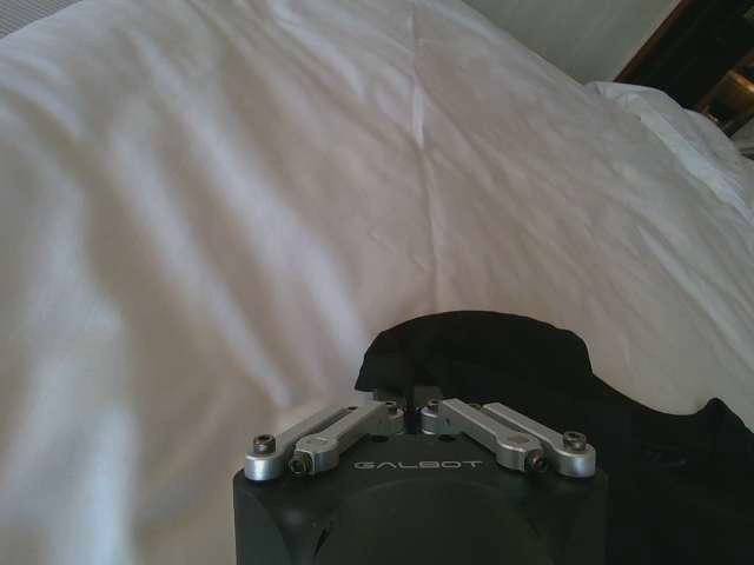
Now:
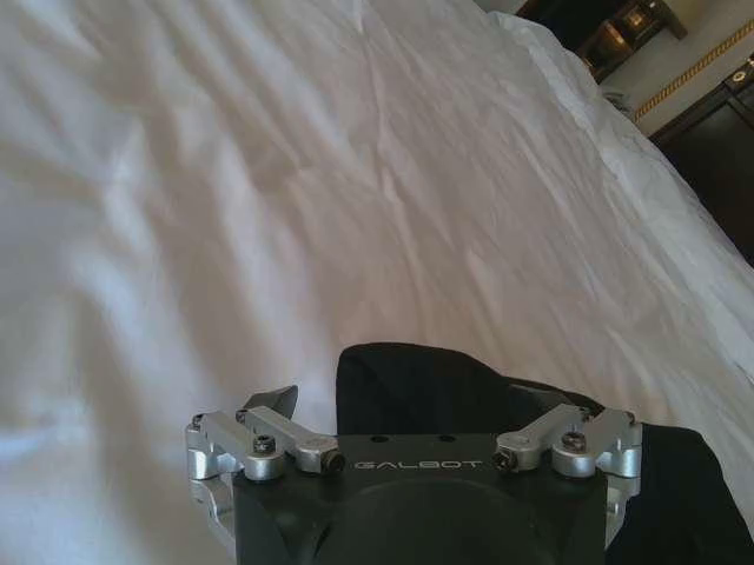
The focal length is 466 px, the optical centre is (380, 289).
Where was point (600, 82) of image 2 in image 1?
[732, 137]
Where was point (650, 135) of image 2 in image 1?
out of view
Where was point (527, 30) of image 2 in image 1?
[635, 95]
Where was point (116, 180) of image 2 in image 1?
out of view
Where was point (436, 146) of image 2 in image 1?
[532, 295]
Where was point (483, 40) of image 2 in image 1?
[585, 118]
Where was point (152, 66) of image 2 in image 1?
[25, 282]
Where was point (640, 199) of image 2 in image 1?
out of view
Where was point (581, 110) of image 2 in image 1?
[720, 179]
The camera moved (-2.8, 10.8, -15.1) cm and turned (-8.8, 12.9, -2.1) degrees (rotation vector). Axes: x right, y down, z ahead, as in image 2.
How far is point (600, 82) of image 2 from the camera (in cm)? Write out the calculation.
Match in image 1: (732, 137)
Lens distortion: small
Corrected for the turn = (732, 137) rotated by (8.8, -12.9, 2.1) degrees = (609, 90)
Disparity in x = 609 − 600 = 9 px, too small to triangulate
Estimated depth ≈ 250.3 cm
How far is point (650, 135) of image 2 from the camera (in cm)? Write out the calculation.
Match in image 1: out of view, so can't triangulate
Estimated depth ≈ 214.2 cm
